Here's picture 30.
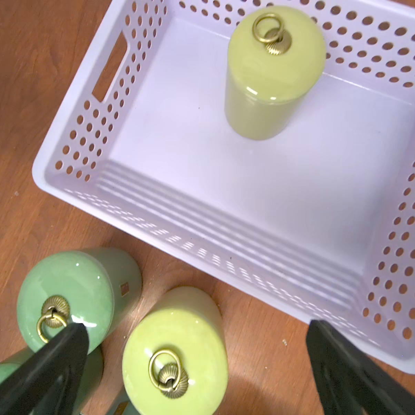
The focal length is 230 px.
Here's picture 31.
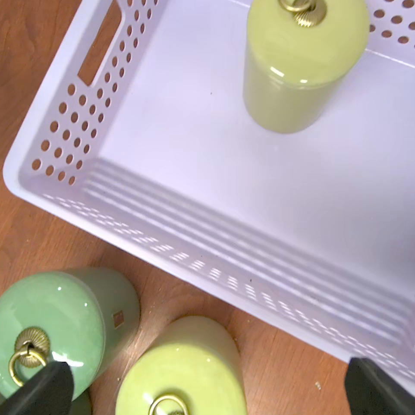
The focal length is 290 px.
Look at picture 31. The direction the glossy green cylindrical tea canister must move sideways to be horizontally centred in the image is left.
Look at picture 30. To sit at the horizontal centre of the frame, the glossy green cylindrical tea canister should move left.
